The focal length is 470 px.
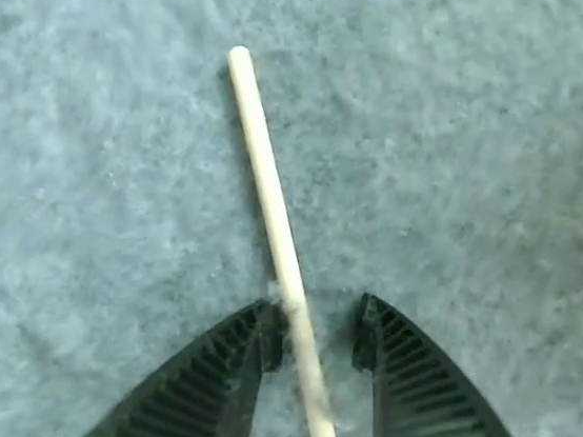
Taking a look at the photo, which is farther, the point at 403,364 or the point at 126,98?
the point at 126,98

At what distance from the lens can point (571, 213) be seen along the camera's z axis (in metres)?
0.126

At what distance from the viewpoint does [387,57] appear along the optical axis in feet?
0.427

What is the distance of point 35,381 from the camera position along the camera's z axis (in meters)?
0.114

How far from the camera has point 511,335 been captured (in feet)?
0.399

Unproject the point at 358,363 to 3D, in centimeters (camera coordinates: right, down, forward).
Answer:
(1.6, 3.5, 11.5)

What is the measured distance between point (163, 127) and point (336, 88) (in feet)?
0.153

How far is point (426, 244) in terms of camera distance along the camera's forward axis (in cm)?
12.4

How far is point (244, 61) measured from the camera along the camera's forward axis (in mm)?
123

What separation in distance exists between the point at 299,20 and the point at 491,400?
112 millimetres

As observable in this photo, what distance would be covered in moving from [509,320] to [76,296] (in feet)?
0.359

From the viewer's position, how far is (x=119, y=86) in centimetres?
12.5

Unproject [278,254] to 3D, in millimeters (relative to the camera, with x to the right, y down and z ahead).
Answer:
(-3, 9, 119)

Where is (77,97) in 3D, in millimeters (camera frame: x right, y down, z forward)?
(-54, -31, 124)

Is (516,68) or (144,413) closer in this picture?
(144,413)

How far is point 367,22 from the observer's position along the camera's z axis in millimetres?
131

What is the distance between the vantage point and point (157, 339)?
0.117 meters

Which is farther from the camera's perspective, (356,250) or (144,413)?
(356,250)

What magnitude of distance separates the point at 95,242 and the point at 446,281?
0.090 meters

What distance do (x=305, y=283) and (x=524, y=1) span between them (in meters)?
0.103

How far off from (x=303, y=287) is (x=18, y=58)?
94 millimetres
